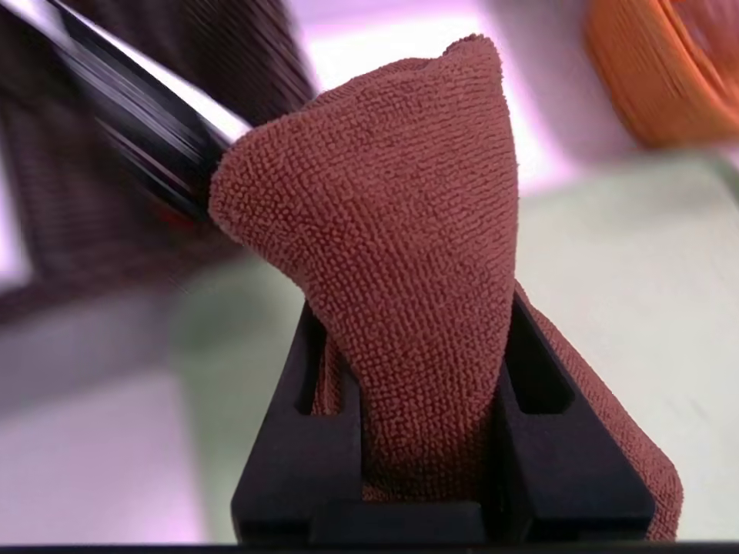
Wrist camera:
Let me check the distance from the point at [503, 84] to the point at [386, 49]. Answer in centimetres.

8.8

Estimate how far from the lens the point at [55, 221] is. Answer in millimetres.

270

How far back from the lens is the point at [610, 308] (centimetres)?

29.9

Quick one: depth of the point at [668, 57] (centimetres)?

27.6

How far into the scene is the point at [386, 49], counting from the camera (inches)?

13.9

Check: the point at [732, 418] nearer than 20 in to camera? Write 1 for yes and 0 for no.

1

